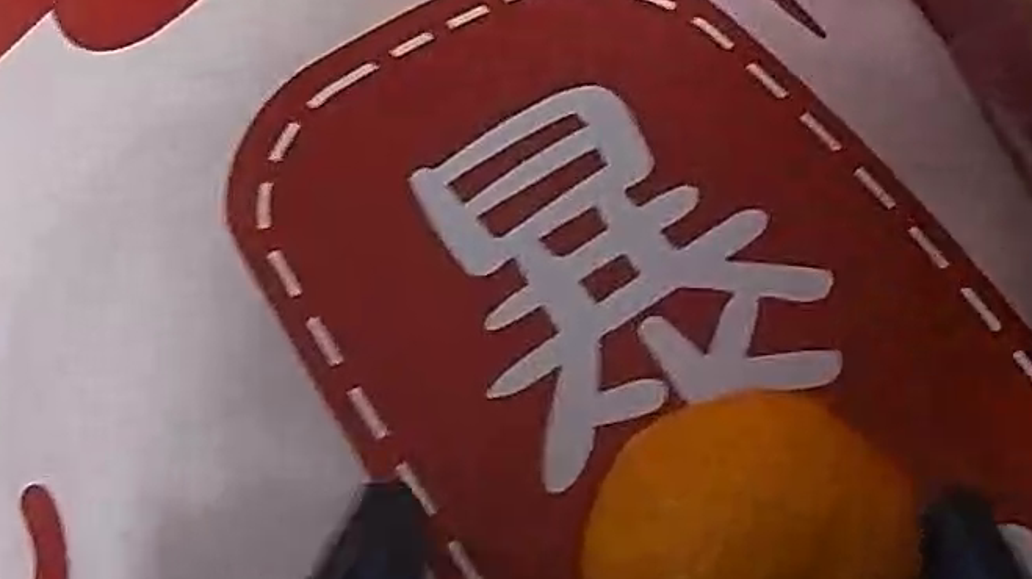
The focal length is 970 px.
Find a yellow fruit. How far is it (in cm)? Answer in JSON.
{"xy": [754, 557], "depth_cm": 9.7}
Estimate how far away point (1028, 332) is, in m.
0.149
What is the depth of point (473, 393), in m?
0.136
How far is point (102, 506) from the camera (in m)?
0.123
